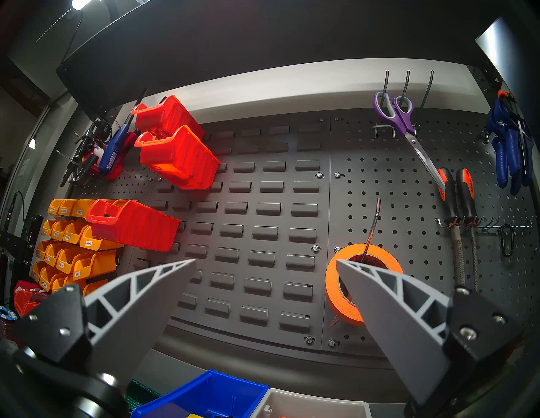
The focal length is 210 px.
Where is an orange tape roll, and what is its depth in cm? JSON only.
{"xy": [377, 257], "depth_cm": 29.6}
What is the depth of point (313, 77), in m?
0.681
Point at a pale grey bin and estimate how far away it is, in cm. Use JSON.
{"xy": [278, 402], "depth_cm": 25.9}
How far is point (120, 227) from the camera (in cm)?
32.1
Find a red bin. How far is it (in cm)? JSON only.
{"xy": [134, 224], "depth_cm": 34.6}
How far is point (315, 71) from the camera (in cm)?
68.8
